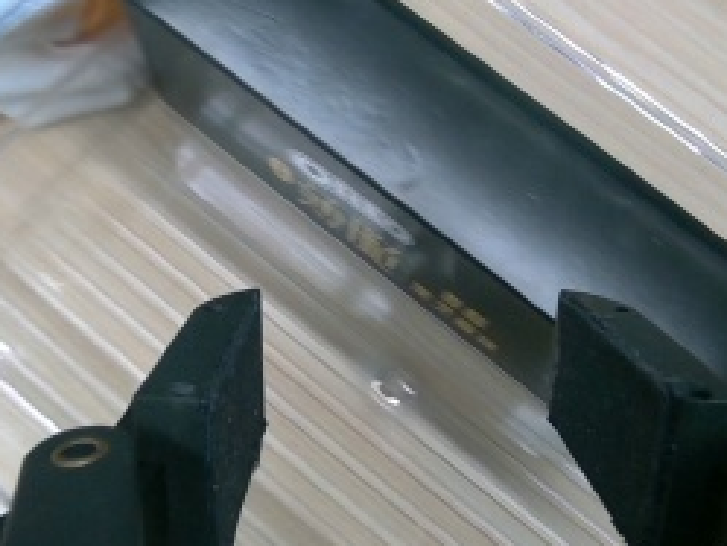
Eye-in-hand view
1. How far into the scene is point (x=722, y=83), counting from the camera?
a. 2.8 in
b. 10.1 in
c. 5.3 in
b
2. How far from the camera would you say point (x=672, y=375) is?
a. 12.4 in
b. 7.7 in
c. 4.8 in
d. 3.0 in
d
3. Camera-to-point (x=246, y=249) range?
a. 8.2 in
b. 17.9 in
a
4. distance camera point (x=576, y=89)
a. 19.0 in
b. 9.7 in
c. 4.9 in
b
